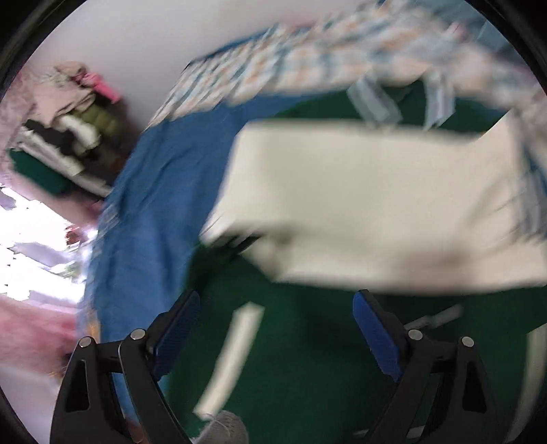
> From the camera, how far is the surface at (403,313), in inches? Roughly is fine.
7 inches
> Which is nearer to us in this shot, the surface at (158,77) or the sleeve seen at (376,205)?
the sleeve seen at (376,205)
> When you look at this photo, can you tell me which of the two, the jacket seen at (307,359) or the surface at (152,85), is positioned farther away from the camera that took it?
the surface at (152,85)
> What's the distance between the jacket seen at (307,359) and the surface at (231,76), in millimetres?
750 millimetres
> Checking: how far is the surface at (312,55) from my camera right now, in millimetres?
429 millimetres
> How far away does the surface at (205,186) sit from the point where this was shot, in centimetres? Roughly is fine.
36 centimetres
